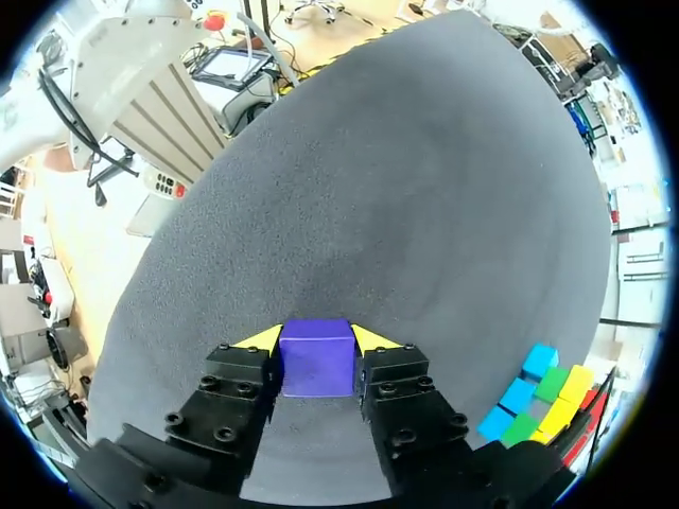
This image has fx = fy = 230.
Q1. When you look at this picture and think about how far things are from the camera, which would you say is nearer, point (361, 102) or the purple cube @ (317, 358)?
A1. purple cube @ (317, 358)

Q2. Guess how far point (442, 309) is from the lens. Measure in meters. A rough figure will do. Just the number.
A2. 0.12

Q3. Which one is farther, camera-wise: point (325, 426) or point (264, 348)?
A3. point (325, 426)

Q4. Please report the distance between the lens and point (454, 299). Measure in meters. A rough figure will do. Just the number.
A4. 0.12

Q5. Find the distance between point (491, 264) and the camera. Measure in meters. A rough figure will do. Just the number.
A5. 0.12

Q6. the depth at point (216, 227)? Measure in meters. A rough figure will do. Just the number.
A6. 0.11

Q7. Length of the straight line joining point (325, 426) and the purple cube @ (317, 358)? Measure in meters. A rough figure will do. Just the number.
A7. 0.07

